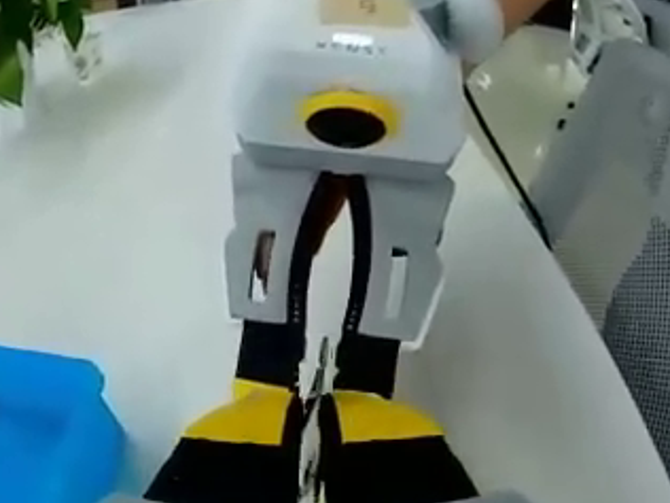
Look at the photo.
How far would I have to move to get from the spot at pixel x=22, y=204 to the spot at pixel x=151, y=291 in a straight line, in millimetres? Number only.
207
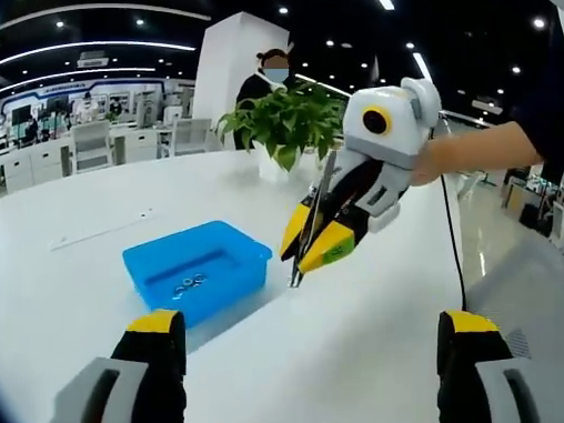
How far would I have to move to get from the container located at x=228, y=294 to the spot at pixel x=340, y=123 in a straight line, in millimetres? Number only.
621
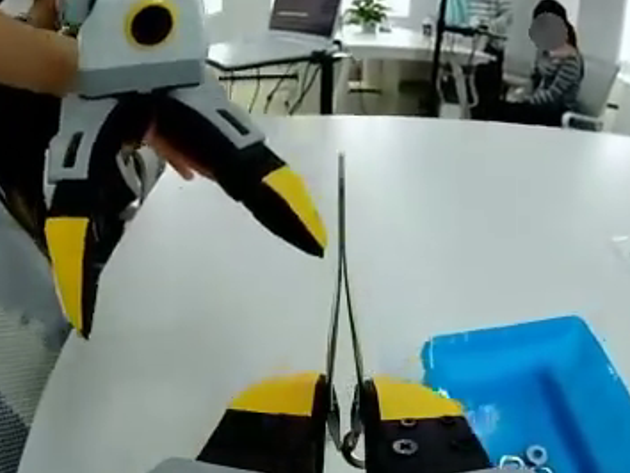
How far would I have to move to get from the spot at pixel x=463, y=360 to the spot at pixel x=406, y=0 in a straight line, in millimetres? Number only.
4486
